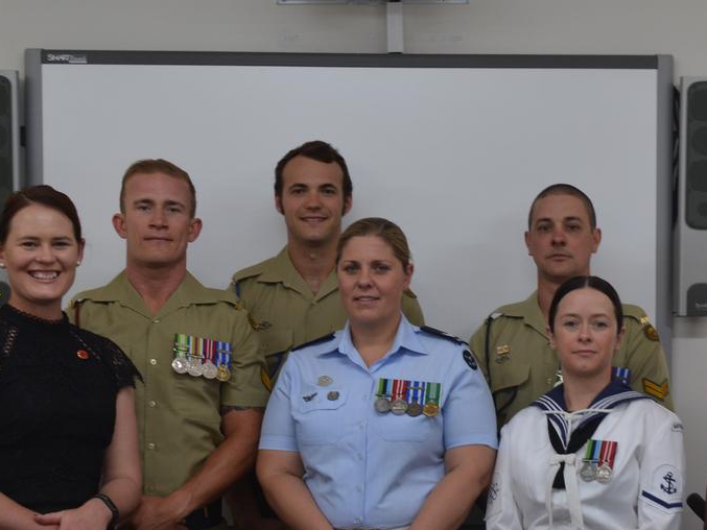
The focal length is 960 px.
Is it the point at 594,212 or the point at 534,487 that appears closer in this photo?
the point at 534,487

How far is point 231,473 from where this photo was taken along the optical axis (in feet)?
8.10

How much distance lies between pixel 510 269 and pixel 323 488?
1.33 metres

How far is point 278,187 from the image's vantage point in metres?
3.04

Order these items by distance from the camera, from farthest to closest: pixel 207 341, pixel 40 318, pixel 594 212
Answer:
pixel 594 212 > pixel 207 341 > pixel 40 318

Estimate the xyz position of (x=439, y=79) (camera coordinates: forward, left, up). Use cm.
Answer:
(334, -30, 64)

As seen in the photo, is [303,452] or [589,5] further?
[589,5]

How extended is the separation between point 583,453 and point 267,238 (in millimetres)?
1586

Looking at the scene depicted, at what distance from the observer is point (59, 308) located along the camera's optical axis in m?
2.09

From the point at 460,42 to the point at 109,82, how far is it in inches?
47.8

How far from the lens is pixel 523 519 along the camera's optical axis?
2.14m

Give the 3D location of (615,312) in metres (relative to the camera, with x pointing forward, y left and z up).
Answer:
(2.20, -0.61, -0.11)

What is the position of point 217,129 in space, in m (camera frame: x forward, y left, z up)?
(3.35, 0.46, 0.46)

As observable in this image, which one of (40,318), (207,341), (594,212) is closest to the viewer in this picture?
(40,318)

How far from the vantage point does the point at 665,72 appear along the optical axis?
10.8ft

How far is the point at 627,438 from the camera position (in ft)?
6.81

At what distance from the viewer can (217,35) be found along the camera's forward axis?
3449mm

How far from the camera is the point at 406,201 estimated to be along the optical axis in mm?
3324

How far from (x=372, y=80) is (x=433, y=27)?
309mm

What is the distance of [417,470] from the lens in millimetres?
2224

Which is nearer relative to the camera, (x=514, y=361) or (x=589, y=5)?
(x=514, y=361)

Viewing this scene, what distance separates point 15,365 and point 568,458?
3.82 ft

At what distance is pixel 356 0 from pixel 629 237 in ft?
4.12
